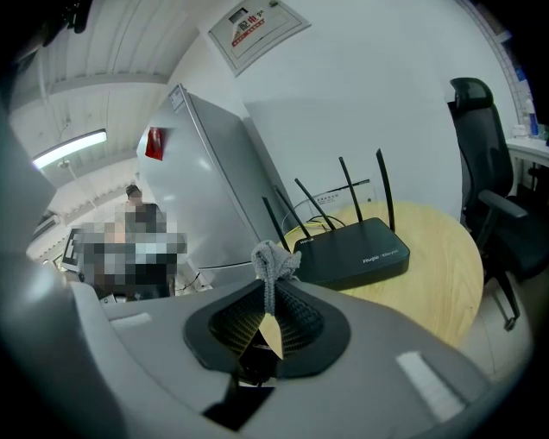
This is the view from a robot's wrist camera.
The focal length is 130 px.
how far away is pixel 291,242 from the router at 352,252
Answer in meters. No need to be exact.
~0.25 meters
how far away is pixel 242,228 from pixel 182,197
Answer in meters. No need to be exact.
~0.31 meters
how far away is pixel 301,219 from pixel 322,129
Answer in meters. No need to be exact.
~0.43 meters
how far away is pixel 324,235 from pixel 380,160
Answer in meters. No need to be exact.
~0.22 meters
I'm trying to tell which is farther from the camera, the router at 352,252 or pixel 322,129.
Pixel 322,129, it's more distant.
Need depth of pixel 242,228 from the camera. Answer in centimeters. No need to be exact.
It's roughly 47 centimeters from the lens.
